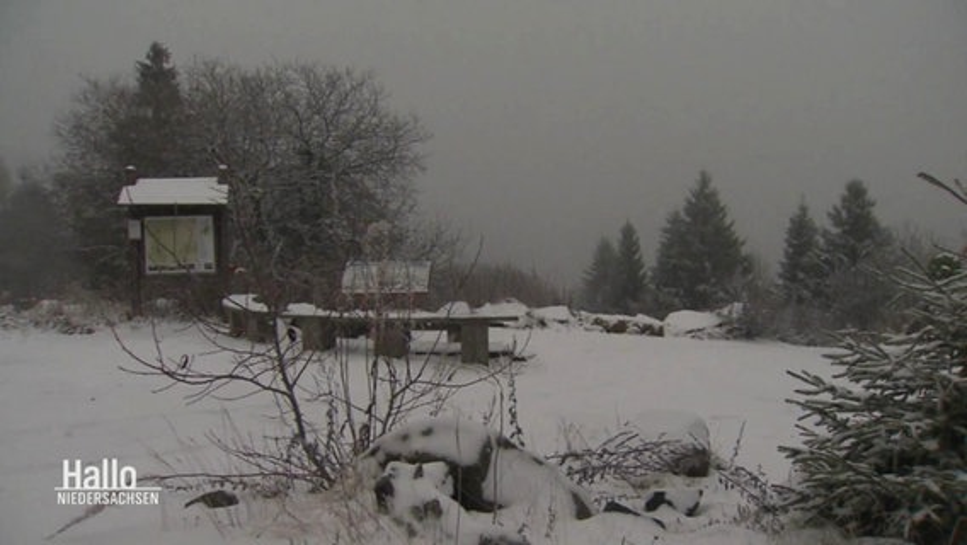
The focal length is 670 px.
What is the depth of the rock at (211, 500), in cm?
311.7
